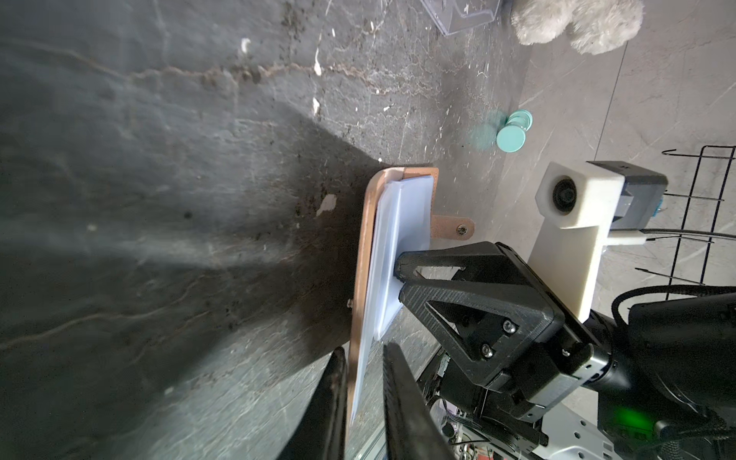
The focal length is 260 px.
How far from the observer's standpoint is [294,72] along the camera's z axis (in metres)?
0.088

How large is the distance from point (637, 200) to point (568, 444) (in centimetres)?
34.9

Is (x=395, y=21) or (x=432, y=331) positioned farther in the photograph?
(x=432, y=331)

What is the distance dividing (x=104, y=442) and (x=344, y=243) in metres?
0.096

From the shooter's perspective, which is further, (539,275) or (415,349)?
(415,349)

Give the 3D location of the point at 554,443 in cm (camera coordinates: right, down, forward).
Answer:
(23.4, 26.4, 32.2)

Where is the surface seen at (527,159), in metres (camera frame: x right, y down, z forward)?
(0.409, -0.141, 0.659)

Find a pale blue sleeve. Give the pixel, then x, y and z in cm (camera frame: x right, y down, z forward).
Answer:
(403, 222), at (2.2, 0.3, 15.8)

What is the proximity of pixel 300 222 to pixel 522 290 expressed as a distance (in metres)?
0.132

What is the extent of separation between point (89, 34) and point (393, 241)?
0.422 ft

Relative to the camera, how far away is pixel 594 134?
59.2 cm

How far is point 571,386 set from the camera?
14.8 cm

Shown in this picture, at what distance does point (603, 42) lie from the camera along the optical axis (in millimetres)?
330

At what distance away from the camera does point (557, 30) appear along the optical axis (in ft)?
0.909

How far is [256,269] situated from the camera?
0.092 m

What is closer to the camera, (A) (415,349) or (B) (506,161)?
(A) (415,349)

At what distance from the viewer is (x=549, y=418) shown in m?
0.339

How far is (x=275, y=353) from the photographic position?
109mm
